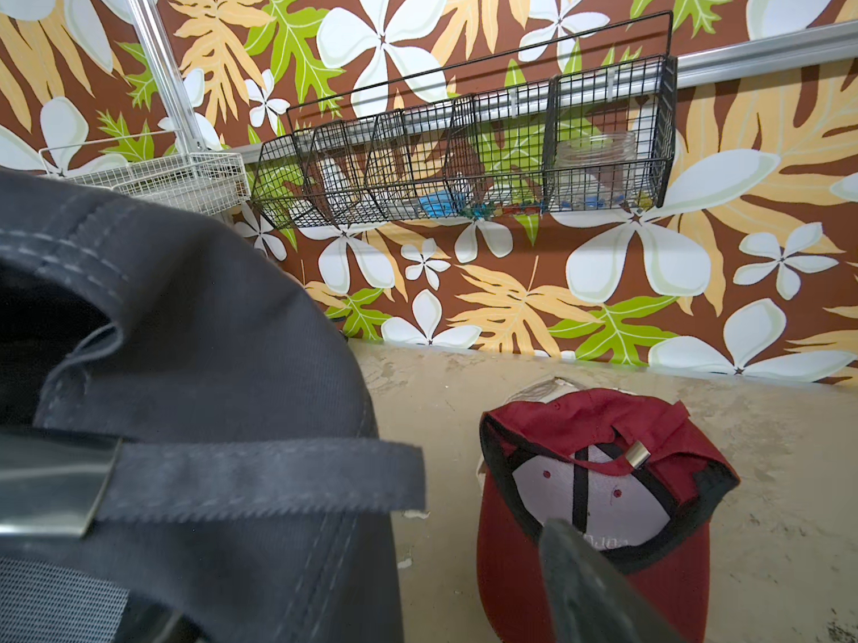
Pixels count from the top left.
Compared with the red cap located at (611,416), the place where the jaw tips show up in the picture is lower.
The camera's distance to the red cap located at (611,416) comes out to 400 millimetres.
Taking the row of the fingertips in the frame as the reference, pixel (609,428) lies above it.
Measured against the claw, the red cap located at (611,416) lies right.
